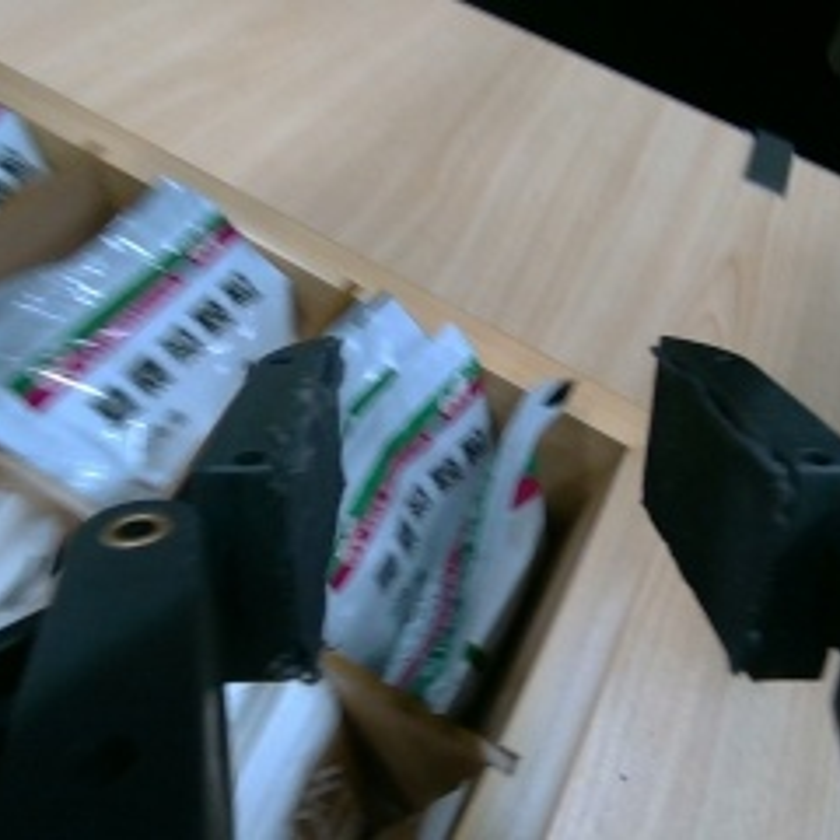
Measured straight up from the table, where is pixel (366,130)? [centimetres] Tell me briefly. It's 0.0 cm up.
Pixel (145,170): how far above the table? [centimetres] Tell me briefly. It's 7.3 cm up.
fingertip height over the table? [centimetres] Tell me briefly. The drop is 10.7 cm.
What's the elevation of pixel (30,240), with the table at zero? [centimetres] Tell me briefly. Its height is 6.2 cm.
